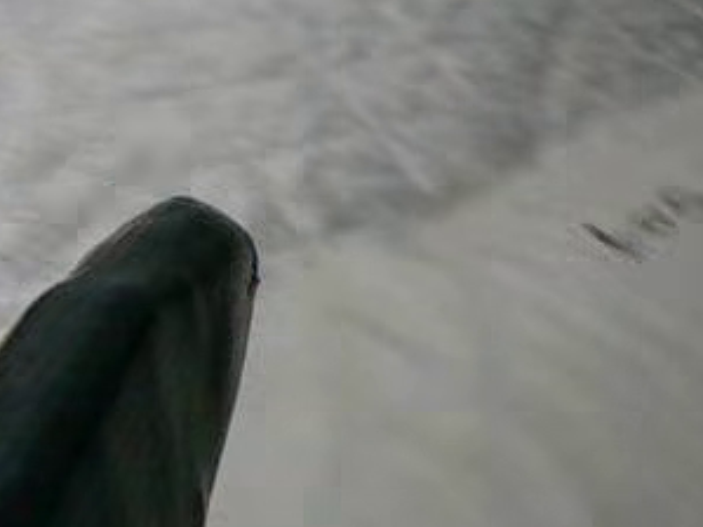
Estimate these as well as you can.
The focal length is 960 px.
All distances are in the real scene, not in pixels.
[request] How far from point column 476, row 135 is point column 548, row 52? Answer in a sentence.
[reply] The distance from point column 548, row 52 to point column 476, row 135 is 14.7 cm.
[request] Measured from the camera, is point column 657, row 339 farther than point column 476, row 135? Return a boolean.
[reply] false
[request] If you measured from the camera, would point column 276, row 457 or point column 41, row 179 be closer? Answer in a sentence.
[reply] Between point column 41, row 179 and point column 276, row 457, the nearer to the camera turns out to be point column 276, row 457.
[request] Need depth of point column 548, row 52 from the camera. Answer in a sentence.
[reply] From the lens, point column 548, row 52 is about 79.8 cm away.
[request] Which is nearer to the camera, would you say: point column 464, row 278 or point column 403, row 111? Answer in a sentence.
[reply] Between point column 464, row 278 and point column 403, row 111, the one more in the foreground is point column 464, row 278.
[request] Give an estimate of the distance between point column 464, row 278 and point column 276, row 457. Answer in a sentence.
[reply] Measured point to point, point column 464, row 278 and point column 276, row 457 are 10.4 cm apart.
